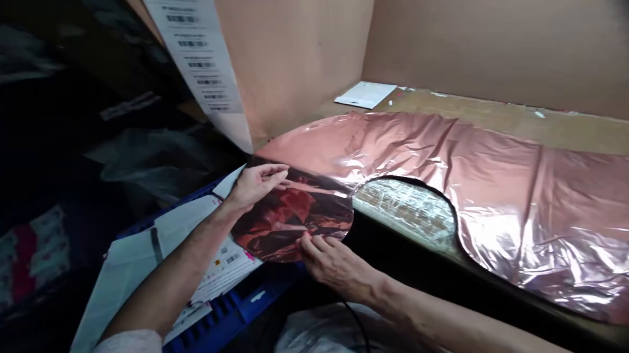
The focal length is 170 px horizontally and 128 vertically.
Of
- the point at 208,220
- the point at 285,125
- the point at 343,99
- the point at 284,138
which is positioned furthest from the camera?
the point at 343,99

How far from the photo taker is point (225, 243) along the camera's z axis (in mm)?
326

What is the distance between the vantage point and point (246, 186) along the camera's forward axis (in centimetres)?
24.9

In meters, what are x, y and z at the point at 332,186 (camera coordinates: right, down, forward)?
(0.037, 0.029, 0.360)

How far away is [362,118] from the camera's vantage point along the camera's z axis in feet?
1.646

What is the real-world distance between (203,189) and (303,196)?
1.064 feet

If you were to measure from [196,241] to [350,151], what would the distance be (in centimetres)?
37.7

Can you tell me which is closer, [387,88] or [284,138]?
[284,138]

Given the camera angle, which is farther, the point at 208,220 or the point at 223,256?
the point at 223,256

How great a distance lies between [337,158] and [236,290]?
1.389 ft

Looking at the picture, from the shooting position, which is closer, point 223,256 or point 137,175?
point 223,256

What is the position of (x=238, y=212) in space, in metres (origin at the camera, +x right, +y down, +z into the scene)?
(-0.114, 0.071, 0.242)

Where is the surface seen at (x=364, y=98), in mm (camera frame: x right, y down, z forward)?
(164, -344, 567)

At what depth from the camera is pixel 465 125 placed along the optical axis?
1.462 ft

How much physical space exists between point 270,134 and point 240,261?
42.3cm

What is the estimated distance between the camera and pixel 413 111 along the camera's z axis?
0.508m

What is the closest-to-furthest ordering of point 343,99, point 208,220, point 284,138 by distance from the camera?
point 208,220, point 284,138, point 343,99

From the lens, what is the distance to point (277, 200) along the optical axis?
401mm

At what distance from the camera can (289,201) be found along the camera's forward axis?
15.72 inches

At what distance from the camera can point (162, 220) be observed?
365 mm

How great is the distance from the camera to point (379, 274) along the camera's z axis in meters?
0.237

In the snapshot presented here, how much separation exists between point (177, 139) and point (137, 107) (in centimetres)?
120.6

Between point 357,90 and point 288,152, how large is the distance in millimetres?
432
